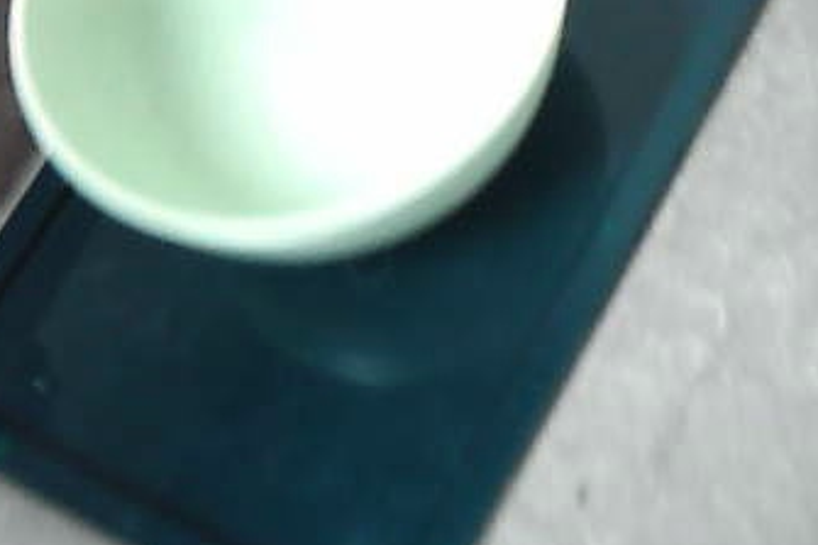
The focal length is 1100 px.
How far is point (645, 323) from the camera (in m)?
0.284
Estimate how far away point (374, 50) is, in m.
0.304
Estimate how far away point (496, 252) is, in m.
0.292
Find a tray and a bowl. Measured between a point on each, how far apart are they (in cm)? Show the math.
Tray: at (308, 438), depth ≈ 28.4 cm
Bowl: at (286, 13), depth ≈ 30.3 cm
Offset in the image plane ≈ 11.6 cm
Depth offset = 30.3 - 28.4 = 1.9 cm
Distance = sqrt(offset in the image plane^2 + depth offset^2) = sqrt(11.6^2 + 1.9^2) = 11.8 cm
